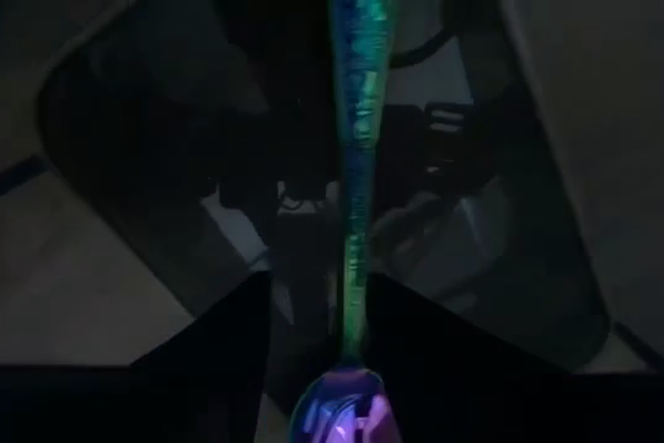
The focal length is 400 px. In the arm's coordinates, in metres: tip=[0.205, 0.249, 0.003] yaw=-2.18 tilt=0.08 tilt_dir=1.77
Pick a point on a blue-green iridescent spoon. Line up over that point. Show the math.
Blue-green iridescent spoon: at (359, 185)
Where the gripper would land: (324, 262)
Gap right in the image ≈ 0.008 m
Gap up in the image ≈ 0.029 m
Image right, in the arm's axes = (cos(yaw), sin(yaw)) = (cos(-2.18), sin(-2.18)) = (-0.572, -0.820)
Image up, in the arm's axes = (-sin(yaw), cos(yaw)) = (0.820, -0.572)
Move = gap right · image right + gap up · image up = 0.008 · (-0.572, -0.820) + 0.029 · (0.820, -0.572) = (0.019, -0.023) m
New position = tip + move = (0.205, 0.249) + (0.019, -0.023) = (0.224, 0.226) m
Distance to move = √(0.019² + (-0.023)²) = 0.030 m
Lined up already (within 0.02 m)? 0.030 ≥ 0.02, so no
